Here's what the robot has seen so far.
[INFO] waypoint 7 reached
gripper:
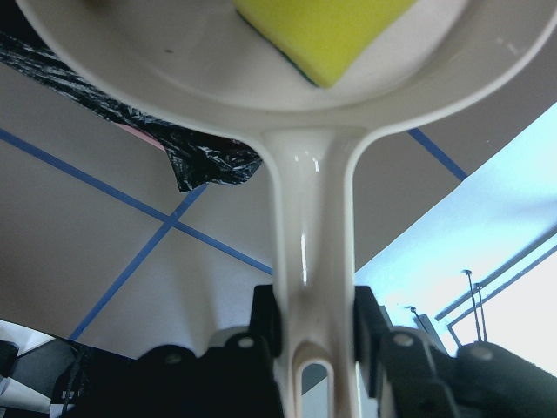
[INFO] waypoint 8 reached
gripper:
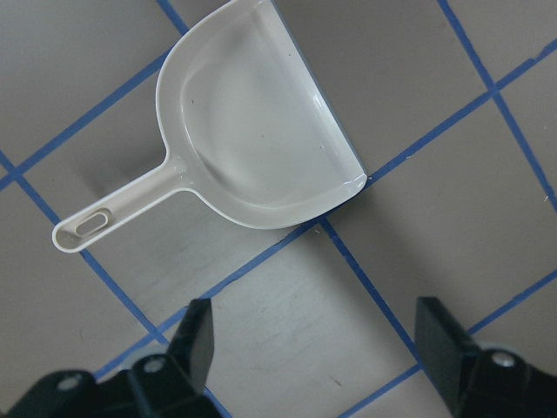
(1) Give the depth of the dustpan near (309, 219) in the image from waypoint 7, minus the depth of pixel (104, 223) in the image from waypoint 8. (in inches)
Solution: -9.2 inches
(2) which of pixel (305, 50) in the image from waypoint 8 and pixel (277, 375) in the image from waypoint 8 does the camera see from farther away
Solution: pixel (277, 375) in the image from waypoint 8
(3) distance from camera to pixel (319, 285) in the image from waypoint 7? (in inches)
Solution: around 5.8 inches
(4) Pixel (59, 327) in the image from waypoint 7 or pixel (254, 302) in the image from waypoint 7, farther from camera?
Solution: pixel (59, 327) in the image from waypoint 7
